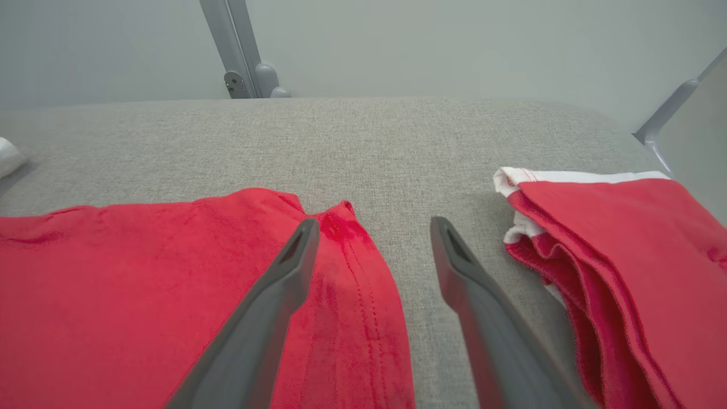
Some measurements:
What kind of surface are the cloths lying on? They are lying on a flat grey surface with a fine, woven-looking texture.
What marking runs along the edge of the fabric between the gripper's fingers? A line of stitching
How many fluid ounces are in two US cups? Two US cups hold 16 US fluid ounces.
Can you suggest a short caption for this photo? Robot gripper reaching toward red fabric
Q: distance between the red hem @ [341, 295] and point [119, 85]? A rough figure will do. 28 inches.
Which is nearer to us in this shot, the red hem @ [341, 295] or point [487, 371]? Point [487, 371].
